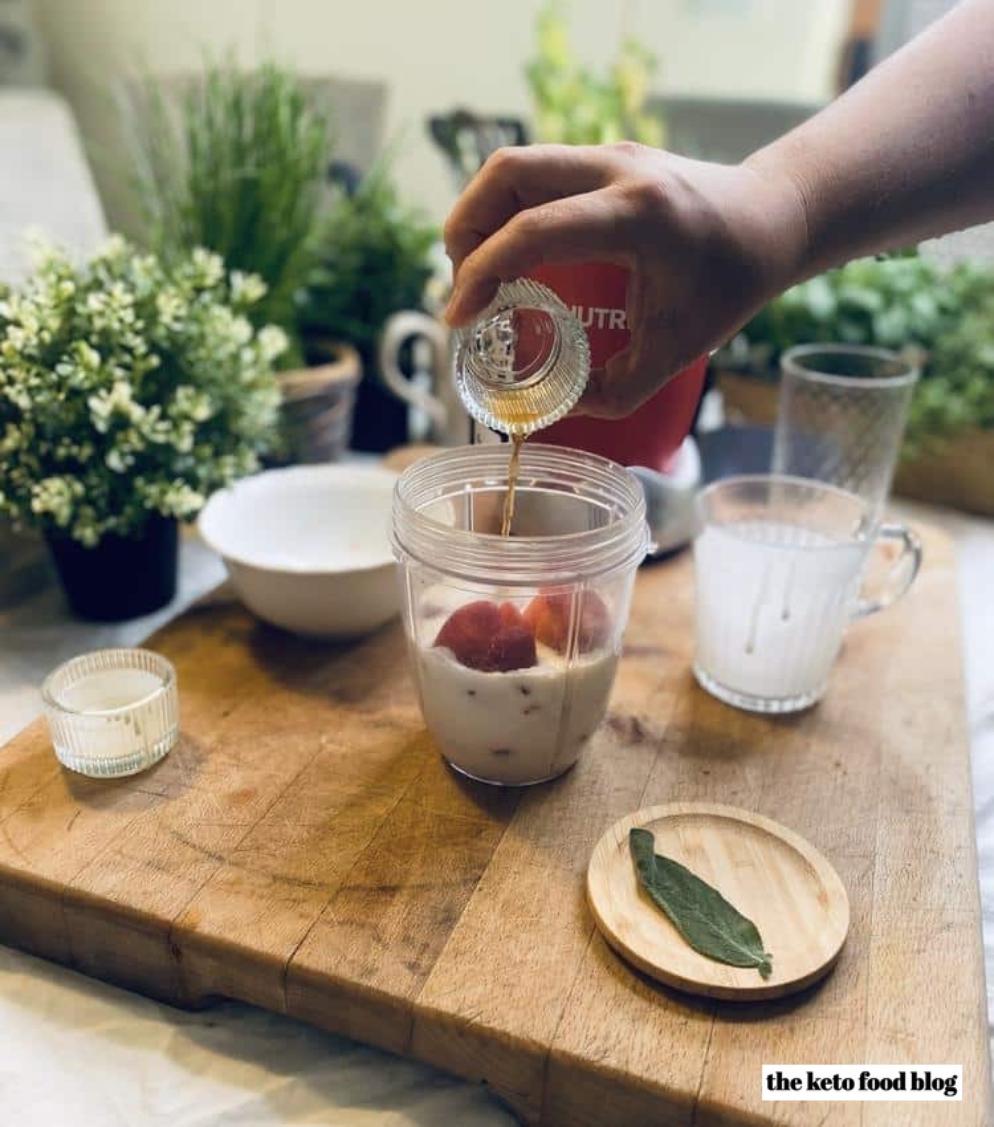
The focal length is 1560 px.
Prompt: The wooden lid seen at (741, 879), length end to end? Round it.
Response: 4 inches.

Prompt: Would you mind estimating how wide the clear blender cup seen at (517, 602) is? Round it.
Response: 3 inches.

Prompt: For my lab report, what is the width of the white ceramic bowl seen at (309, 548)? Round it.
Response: 4 inches.

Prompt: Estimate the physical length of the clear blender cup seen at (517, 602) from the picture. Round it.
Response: 5 inches.

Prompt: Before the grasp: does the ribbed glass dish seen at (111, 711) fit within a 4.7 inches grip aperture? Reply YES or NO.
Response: YES.

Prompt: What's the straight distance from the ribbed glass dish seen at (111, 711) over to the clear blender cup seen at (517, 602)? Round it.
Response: 7 inches.

